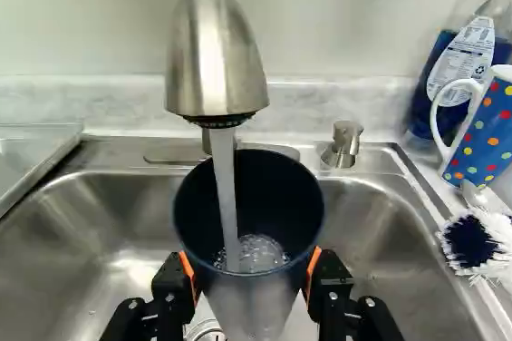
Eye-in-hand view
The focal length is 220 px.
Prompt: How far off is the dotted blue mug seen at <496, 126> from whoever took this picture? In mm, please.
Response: about 245 millimeters

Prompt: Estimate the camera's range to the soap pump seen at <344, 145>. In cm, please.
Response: about 32.7 centimeters

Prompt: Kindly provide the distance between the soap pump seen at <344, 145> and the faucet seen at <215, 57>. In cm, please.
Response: about 28.4 centimeters

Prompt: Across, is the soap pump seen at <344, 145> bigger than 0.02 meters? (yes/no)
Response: yes

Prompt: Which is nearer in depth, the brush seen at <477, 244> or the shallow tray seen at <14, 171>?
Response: the brush

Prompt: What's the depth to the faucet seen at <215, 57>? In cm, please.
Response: about 9.2 centimeters

